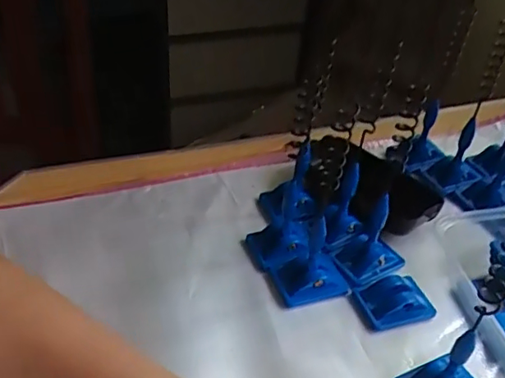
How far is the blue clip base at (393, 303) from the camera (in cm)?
36.5
